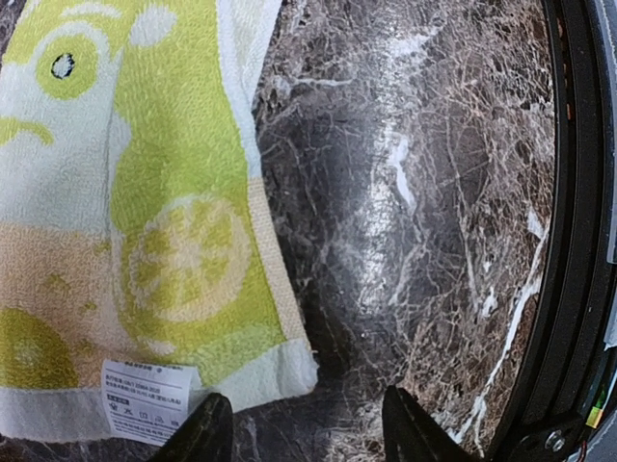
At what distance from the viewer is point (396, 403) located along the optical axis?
0.257ft

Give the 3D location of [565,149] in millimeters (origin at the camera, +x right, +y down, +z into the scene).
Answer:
(128, -40, 120)

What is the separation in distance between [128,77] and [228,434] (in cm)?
10.8

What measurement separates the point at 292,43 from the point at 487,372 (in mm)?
158

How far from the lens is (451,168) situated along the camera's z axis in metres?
0.113

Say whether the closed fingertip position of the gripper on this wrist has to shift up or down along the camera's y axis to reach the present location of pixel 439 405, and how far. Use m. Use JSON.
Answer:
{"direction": "down", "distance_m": 0.022}

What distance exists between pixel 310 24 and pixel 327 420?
150 mm

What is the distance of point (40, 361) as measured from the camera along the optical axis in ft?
0.269

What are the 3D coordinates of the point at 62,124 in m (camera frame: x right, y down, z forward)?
(-0.077, -0.035, 0.083)

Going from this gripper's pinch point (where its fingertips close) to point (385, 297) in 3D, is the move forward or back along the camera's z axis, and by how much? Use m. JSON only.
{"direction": "forward", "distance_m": 0.022}

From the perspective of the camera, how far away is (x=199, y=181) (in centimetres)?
9.0

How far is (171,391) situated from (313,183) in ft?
0.264

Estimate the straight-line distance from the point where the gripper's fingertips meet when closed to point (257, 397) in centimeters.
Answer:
2.0

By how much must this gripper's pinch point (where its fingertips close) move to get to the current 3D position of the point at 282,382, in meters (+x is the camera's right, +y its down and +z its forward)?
(-0.008, -0.004, 0.010)

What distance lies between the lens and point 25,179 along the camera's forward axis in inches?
3.08

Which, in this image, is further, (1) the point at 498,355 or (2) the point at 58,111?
(1) the point at 498,355

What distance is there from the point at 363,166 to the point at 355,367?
0.240 ft

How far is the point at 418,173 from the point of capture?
0.366 feet

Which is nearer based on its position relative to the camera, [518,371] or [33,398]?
[33,398]

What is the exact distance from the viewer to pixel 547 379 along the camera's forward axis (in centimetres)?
13.2

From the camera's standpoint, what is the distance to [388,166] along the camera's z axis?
110 mm

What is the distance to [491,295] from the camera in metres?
0.121

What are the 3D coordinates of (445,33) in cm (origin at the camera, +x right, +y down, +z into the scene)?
(5.9, -8.0, 10.8)

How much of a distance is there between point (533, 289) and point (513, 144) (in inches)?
2.58

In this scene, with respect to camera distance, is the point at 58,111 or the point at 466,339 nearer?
the point at 58,111
